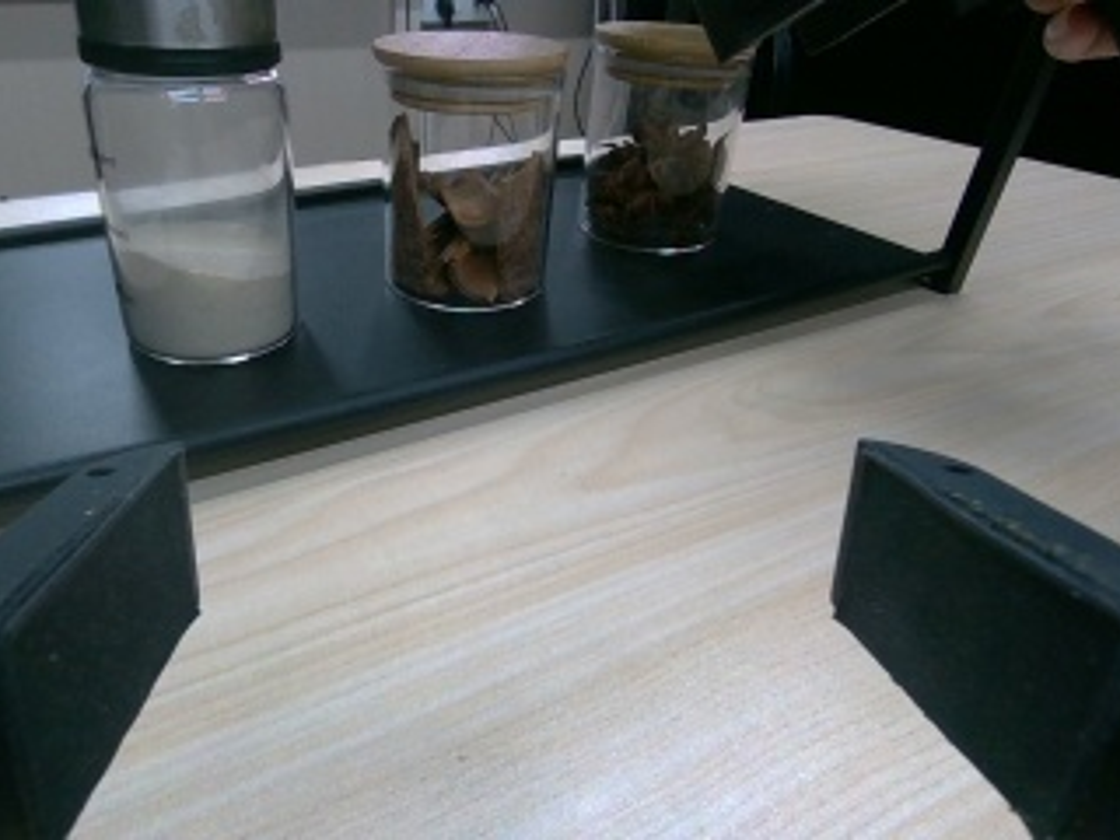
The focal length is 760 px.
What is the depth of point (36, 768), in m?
0.065
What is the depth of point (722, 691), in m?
0.157
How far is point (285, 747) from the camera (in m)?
0.144
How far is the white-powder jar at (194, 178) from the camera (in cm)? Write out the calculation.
Physical size ≈ 5.4 cm
Opposite edges: (100, 186), (288, 171)
Size in pixels = sqrt((288 - 100)^2 + (186 - 171)^2) = 189 px
Depth = focal length * physical size / size in pixels = 760 * 5.4 / 189 = 21.7 cm
